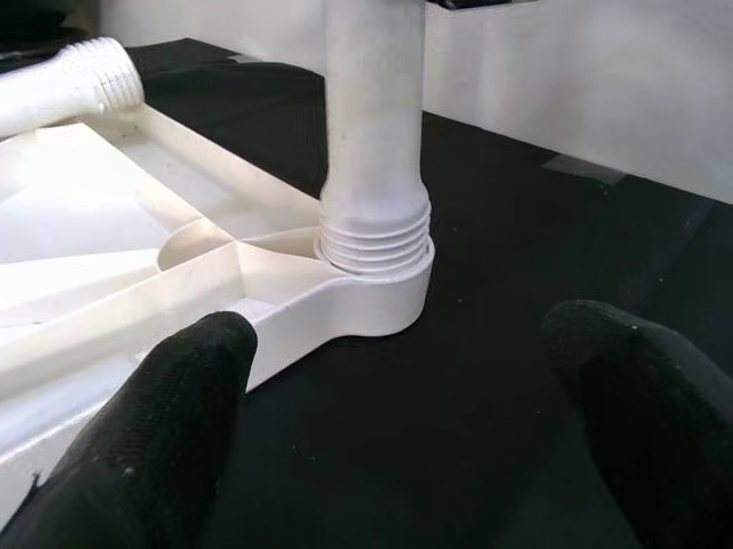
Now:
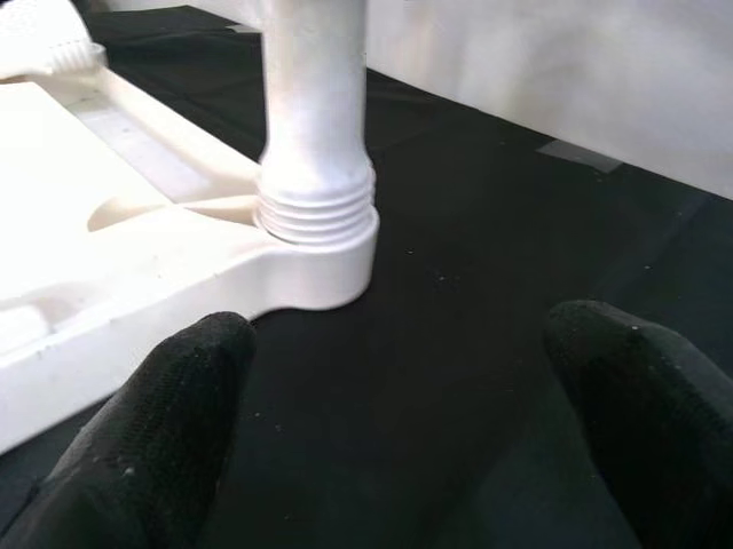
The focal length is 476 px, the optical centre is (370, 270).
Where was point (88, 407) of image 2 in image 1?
hidden
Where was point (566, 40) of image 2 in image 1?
[567, 63]
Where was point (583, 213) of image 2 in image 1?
[599, 226]
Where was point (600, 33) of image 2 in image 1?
[600, 56]
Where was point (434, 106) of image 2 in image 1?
[442, 128]
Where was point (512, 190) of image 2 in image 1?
[530, 207]
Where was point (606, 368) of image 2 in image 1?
on the gripper
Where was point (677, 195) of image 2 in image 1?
[683, 203]
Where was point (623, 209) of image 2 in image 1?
[635, 220]
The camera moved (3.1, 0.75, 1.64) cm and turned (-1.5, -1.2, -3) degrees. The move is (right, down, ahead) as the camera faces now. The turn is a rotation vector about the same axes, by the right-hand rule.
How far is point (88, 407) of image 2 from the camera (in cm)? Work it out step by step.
Match in image 1: hidden, so can't triangulate
Estimated depth: about 18.1 cm
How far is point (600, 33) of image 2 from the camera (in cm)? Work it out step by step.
Match in image 1: (600, 56)
Lens distortion: small
Corrected for the turn = (600, 56) rotated by (1.5, 1.2, 3) degrees = (627, 51)
Shift in x = 627 - 600 = 27 px
Pixels from centre = 627 - 370 = 257 px
Depth = (focal length * move right - pixels from centre * move ahead) / shift = (476 * 3.1 - 257 * 1.64) / 27 = (1475.6 - 421.48) / 27 = 1054.12 / 27 = 39.0 cm
